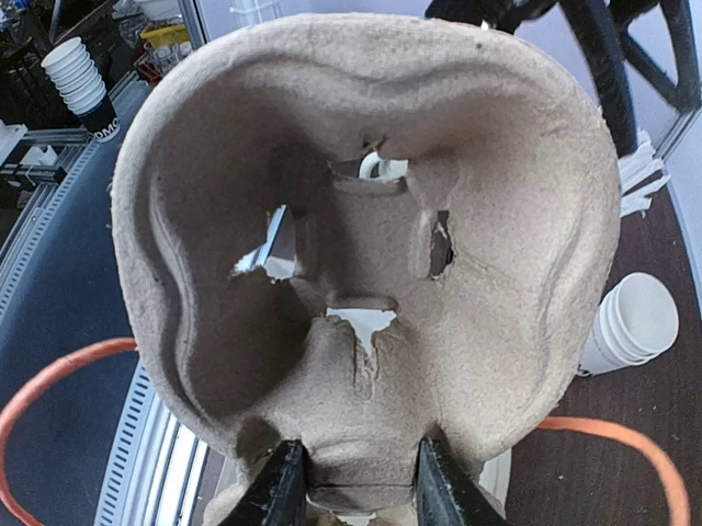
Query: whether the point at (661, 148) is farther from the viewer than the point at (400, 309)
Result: yep
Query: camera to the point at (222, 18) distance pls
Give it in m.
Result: 0.589
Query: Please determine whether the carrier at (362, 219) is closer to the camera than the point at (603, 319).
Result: yep
